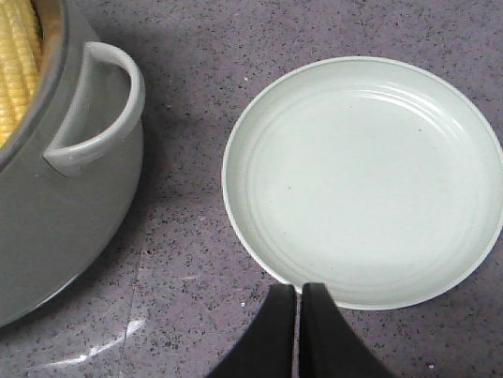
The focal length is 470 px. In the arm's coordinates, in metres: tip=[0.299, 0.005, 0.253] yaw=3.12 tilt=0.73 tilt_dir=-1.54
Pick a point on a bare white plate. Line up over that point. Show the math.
Bare white plate: pixel (365, 173)
Spot straight below the gripper: (306, 355)
Offset right in the picture ~ 0.042 m
Offset up in the picture ~ 0.127 m
Picture right, in the arm's axes = (cos(yaw), sin(yaw)) = (cos(3.12), sin(3.12)) = (-1.000, 0.022)
Picture up, in the arm's axes = (-sin(yaw), cos(yaw)) = (-0.022, -1.000)
Move = offset right * picture right + offset up * picture up = 0.042 * (-1.000, 0.022) + 0.127 * (-0.022, -1.000) = (-0.045, -0.126) m
Target = tip + move = (0.299, 0.005) + (-0.045, -0.126) = (0.254, -0.121) m
Length of the move = sqrt((-0.045)**2 + (-0.126)**2) = 0.134 m
Lined up already (within 0.02 m)? 0.134 >= 0.02, so no
